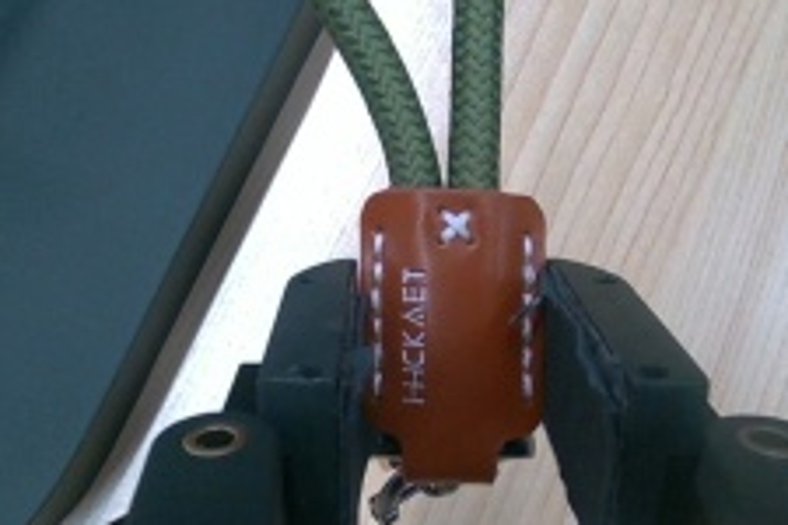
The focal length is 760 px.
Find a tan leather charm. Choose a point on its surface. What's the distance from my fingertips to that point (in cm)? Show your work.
Where the fingertips would meet: pixel (436, 303), depth ≈ 10.8 cm
Tan leather charm: pixel (450, 239), depth ≈ 10.0 cm
Forward = object depth - fingertip depth = 10.0 - 10.8 = -0.8 cm
Right of the fingertips ≈ 0.1 cm
Down from the fingertips ≈ -0.8 cm
Distance = √(forward² + right² + down²) = √((-0.8)² + 0.1² + (-0.8)²) = 1.1 cm
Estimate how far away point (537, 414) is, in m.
0.108
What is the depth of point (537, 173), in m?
0.233
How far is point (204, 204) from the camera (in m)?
0.204
